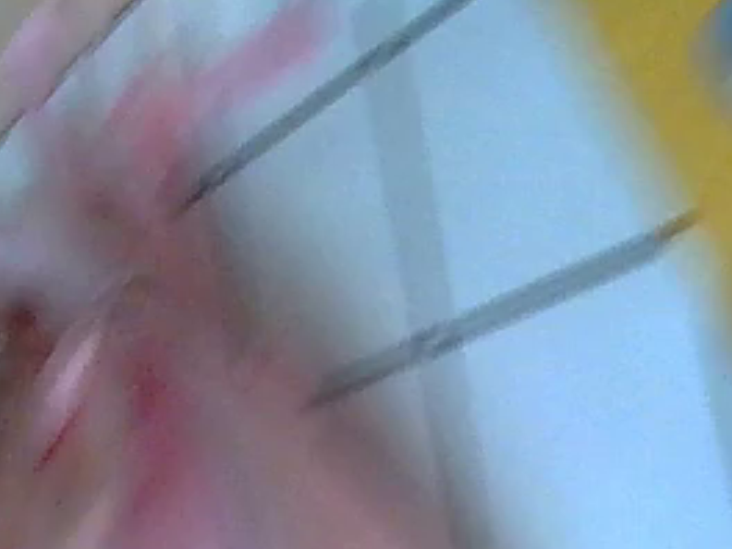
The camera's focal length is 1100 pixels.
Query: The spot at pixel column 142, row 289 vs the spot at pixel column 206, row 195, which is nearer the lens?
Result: That would be the spot at pixel column 142, row 289.
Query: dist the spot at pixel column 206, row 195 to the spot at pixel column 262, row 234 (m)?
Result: Best guess: 0.043 meters.
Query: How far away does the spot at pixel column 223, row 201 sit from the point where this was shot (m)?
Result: The camera is 0.444 meters from the spot at pixel column 223, row 201.
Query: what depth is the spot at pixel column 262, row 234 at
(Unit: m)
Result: Somewhere near 0.421 meters.
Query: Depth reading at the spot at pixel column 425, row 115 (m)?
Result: Roughly 0.359 meters from the viewpoint.
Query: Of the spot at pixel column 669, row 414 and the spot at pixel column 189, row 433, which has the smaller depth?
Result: The spot at pixel column 669, row 414 is nearer.
